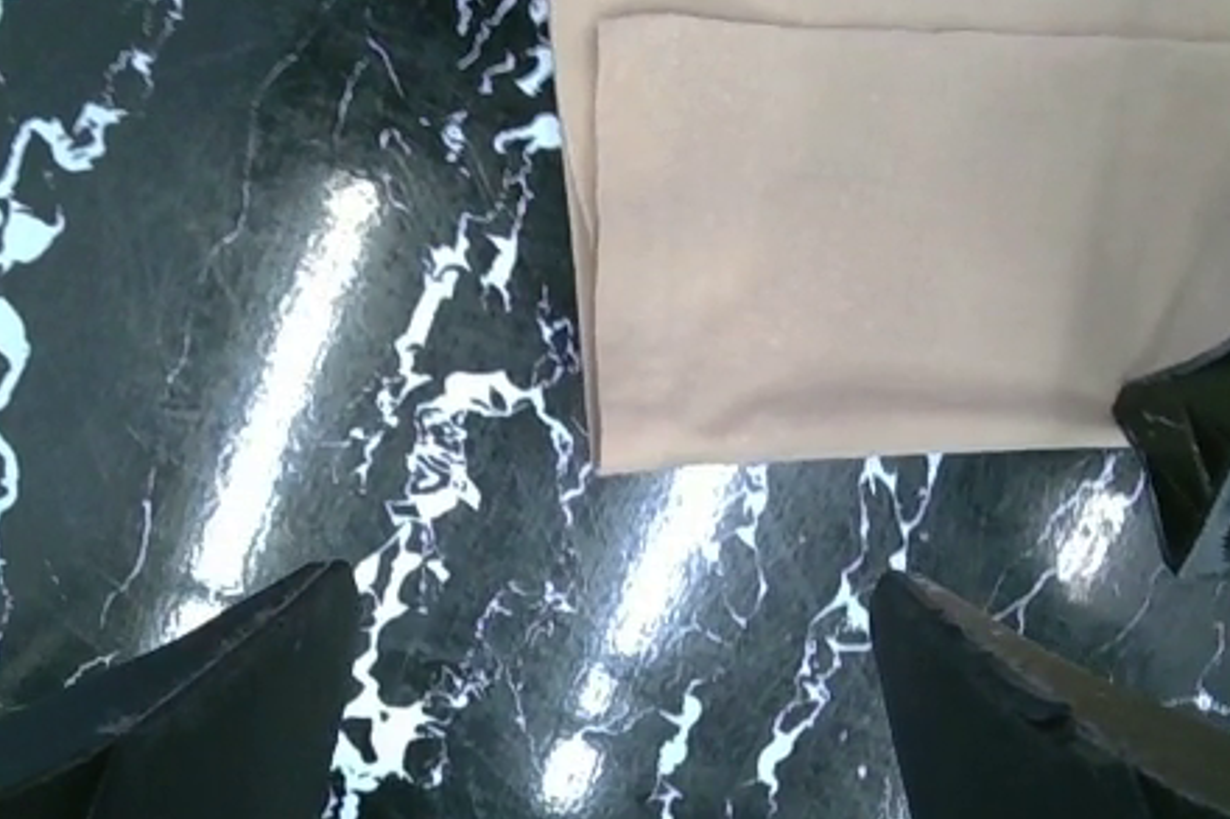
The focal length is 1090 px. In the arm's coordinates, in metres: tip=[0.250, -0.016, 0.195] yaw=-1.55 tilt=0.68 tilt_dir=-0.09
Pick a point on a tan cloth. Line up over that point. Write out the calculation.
Tan cloth: at (918, 227)
Going straight down, the gripper lands at: (567, 404)
Gap right in the image ~ 0.105 m
Gap up in the image ~ 0.054 m
Image right, in the arm's axes = (cos(yaw), sin(yaw)) = (cos(-1.55), sin(-1.55)) = (0.021, -1.000)
Image up, in the arm's axes = (-sin(yaw), cos(yaw)) = (1.000, 0.021)
Move = gap right * image right + gap up * image up = 0.105 * (0.021, -1.000) + 0.054 * (1.000, 0.021) = (0.056, -0.104) m
New position = tip + move = (0.250, -0.016) + (0.056, -0.104) = (0.306, -0.120) m
Length of the move = sqrt(0.056**2 + (-0.104)**2) = 0.118 m
Lined up already (within 0.02 m)? 0.118 >= 0.02, so no
